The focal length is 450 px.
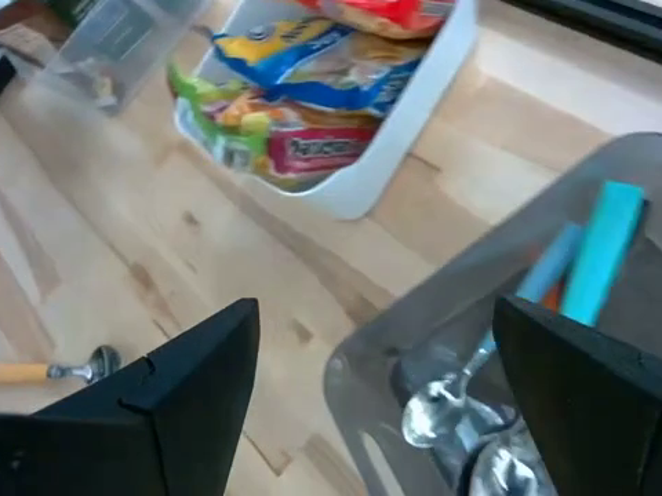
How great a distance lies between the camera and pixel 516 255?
0.266 m

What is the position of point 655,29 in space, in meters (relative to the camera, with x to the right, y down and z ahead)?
(0.195, -0.131, 0.260)

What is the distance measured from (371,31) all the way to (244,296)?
0.207 m

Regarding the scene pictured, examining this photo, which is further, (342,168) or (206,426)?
(342,168)

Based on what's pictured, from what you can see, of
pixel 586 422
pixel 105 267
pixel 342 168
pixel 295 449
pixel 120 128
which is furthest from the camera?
pixel 120 128

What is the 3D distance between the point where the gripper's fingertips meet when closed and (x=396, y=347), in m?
0.189

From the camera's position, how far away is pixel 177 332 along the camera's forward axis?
365 millimetres

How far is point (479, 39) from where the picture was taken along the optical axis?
1.051 ft

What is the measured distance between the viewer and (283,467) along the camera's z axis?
0.303m

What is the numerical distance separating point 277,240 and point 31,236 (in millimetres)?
295

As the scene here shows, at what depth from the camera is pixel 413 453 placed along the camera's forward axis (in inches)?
10.64

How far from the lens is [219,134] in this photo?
24.6 cm

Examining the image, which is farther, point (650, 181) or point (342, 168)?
point (342, 168)

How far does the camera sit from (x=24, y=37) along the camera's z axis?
0.383 metres

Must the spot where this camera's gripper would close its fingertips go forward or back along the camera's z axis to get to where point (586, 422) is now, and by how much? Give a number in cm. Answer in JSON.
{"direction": "back", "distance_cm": 3.7}

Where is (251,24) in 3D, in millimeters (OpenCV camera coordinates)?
(-55, -155, 311)

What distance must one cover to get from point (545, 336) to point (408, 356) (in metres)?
0.208

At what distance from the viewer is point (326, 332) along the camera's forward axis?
314 millimetres

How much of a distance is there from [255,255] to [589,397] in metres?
0.300

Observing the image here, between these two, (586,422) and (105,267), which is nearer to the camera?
(586,422)

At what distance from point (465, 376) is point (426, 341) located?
31 millimetres

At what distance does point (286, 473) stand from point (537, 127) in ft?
0.929

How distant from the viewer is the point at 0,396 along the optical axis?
0.428 m

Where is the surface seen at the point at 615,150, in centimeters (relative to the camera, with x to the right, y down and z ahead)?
(12.8, -4.4, 19.7)

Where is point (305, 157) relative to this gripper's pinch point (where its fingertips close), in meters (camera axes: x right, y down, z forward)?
(-0.027, -0.067, 0.135)

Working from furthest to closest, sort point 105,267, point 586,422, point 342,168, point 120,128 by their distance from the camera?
1. point 120,128
2. point 105,267
3. point 342,168
4. point 586,422

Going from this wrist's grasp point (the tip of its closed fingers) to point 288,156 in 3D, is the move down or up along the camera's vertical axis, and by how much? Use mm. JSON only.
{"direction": "up", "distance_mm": 66}
